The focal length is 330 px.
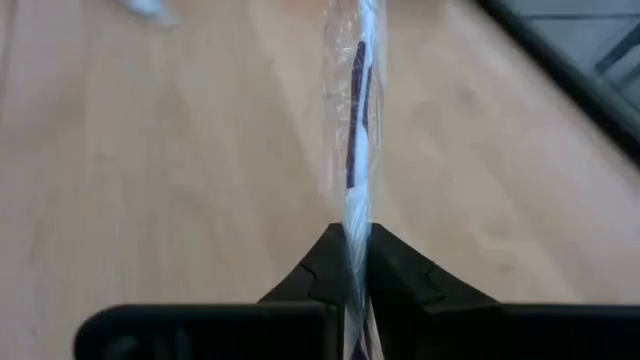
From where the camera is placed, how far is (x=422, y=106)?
29.4cm

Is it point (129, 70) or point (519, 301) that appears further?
point (129, 70)

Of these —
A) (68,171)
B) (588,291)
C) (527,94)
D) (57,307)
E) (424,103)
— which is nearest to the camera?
(57,307)

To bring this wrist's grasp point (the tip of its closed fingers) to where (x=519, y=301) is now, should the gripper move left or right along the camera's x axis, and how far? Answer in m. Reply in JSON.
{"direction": "right", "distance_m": 0.116}

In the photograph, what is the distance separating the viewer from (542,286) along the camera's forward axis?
21.3 centimetres

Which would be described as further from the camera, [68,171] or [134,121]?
[134,121]

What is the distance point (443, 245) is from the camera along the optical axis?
0.710ft

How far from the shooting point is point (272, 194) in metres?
0.214

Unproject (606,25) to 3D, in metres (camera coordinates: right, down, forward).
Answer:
(2.166, -1.183, 2.431)

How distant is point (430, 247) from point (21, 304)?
0.226m

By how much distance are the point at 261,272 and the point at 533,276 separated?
7.12 inches

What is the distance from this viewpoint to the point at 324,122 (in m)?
0.259

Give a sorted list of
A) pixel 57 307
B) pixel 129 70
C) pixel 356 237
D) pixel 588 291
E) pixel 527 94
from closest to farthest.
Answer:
pixel 356 237 → pixel 57 307 → pixel 588 291 → pixel 129 70 → pixel 527 94

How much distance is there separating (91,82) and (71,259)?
0.456 feet

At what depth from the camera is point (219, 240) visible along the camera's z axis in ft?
0.624

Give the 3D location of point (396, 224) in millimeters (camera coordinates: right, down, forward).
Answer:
(51, 29, 219)

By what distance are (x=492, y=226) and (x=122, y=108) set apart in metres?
0.280

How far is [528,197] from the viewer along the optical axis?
255 millimetres

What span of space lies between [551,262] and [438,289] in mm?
217

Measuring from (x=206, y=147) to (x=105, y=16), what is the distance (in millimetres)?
172

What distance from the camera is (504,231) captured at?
0.762 ft

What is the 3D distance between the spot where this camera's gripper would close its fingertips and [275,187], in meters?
0.117

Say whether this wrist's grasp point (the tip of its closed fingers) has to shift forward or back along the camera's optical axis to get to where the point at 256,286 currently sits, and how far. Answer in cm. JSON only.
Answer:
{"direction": "forward", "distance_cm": 7.0}

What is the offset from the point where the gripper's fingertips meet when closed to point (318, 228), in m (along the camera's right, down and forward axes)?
(-0.012, 0.012, 0.097)

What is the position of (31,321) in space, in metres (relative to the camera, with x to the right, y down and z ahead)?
(-0.137, 0.066, 0.151)

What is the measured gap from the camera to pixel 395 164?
0.249 metres

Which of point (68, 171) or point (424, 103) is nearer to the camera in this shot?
point (68, 171)
